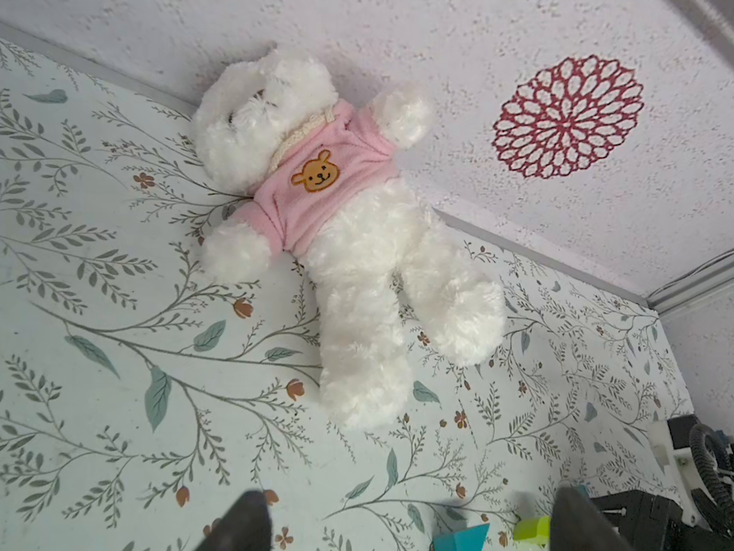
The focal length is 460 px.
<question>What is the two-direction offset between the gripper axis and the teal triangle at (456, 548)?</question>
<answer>right by 30 millimetres, down by 262 millimetres</answer>
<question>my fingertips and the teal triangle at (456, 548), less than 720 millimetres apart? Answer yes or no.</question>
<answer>yes</answer>
